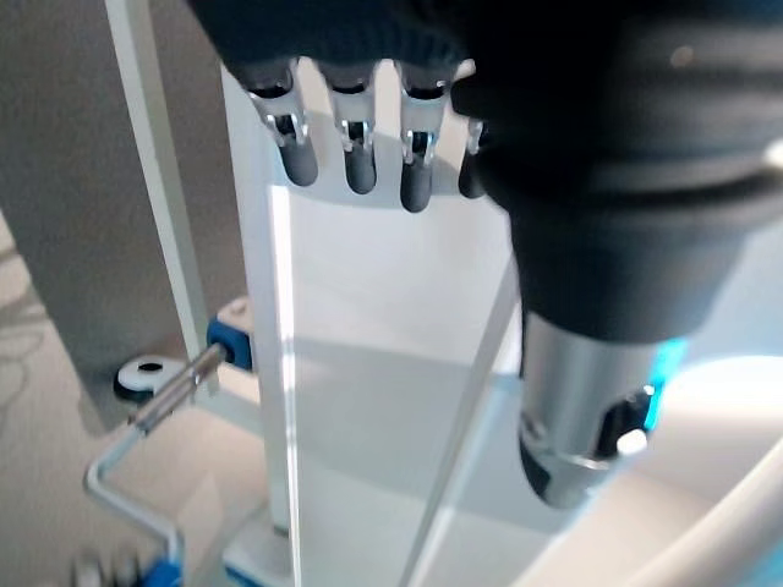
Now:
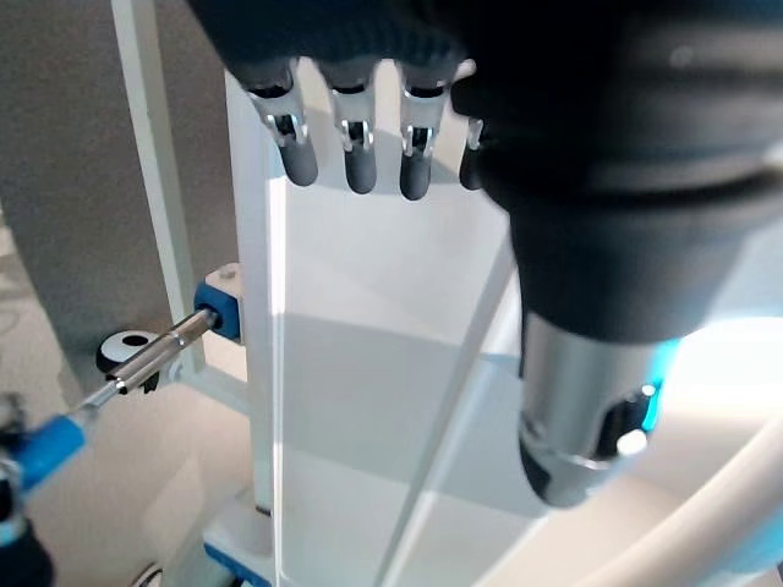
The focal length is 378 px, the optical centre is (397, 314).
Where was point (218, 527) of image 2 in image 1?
[237, 547]
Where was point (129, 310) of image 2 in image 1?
[143, 338]
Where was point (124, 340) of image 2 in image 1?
[139, 367]
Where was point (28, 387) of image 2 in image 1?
[49, 415]
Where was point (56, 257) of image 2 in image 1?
[72, 290]
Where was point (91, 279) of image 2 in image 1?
[105, 309]
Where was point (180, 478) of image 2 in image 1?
[198, 497]
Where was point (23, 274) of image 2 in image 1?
[41, 309]
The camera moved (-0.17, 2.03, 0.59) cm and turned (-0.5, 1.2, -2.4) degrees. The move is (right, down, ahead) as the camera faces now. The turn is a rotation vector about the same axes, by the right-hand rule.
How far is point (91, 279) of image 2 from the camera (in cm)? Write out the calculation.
Same point in image 1: (105, 309)
Lens distortion: small
Without the rotation = (105, 309) rotated by (0.5, -1.2, 2.4) degrees = (93, 293)
Disparity in y = 293 - 279 = 14 px
Pixels from centre = 293 - 314 = -21 px
Depth = (focal length * move down - pixels from centre * move ahead) / disparity = (378 * 2.03 - (-21) * 0.59) / 14 = (767.34 - (-12.39)) / 14 = 779.73 / 14 = 55.7 cm
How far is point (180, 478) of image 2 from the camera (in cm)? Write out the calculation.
Same point in image 1: (198, 497)
Lens distortion: small
Without the rotation = (198, 497) rotated by (0.5, -1.2, 2.4) degrees = (181, 486)
Disparity in y = 486 - 478 = 8 px, too small to triangulate
Depth: about 85.2 cm
